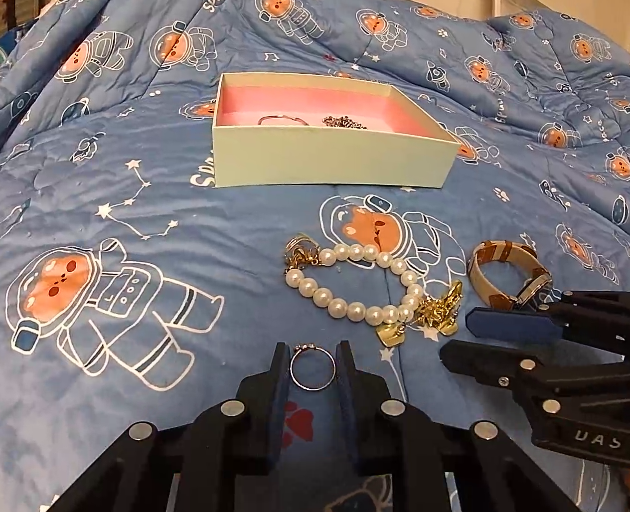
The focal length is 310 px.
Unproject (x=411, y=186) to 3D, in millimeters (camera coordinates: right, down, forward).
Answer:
(85, -62, 257)

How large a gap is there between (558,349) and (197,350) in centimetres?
19.9

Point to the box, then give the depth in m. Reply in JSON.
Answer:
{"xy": [331, 165], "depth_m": 0.221}

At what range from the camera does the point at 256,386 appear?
0.300 ft

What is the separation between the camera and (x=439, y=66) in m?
0.480

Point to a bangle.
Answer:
(283, 119)

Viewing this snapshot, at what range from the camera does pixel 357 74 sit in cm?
48.3

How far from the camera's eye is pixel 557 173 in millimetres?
337

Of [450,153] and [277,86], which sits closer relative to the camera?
[450,153]

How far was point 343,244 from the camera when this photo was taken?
18.6 cm

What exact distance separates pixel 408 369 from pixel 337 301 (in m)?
0.047

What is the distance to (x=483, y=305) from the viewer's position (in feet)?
0.558

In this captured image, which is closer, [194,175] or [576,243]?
[194,175]

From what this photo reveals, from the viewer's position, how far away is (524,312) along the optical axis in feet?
0.453

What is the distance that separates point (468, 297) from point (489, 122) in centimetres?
51.8

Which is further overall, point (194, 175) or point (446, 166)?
point (446, 166)

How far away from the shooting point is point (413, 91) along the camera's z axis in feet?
1.609

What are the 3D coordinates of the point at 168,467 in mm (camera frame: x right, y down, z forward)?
(-39, 55, 59)

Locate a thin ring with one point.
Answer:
[313,370]

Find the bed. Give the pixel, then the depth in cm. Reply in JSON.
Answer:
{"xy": [116, 235], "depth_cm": 15.8}

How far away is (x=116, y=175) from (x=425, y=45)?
57.7 cm
